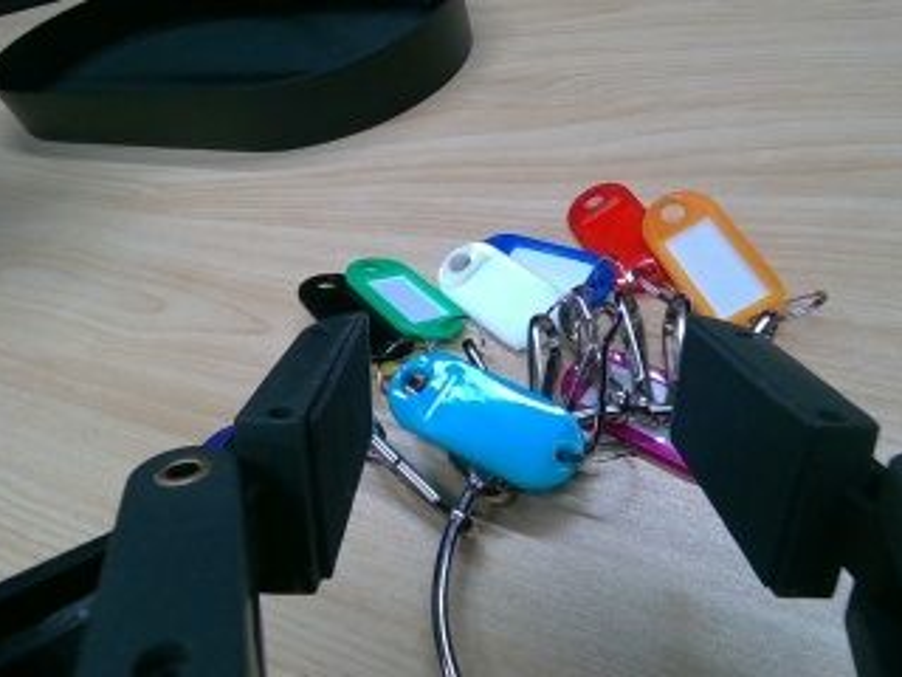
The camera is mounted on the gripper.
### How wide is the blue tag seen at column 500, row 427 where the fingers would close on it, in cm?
2.1 centimeters wide.

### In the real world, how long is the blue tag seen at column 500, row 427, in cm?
It measures roughly 4.8 centimeters.

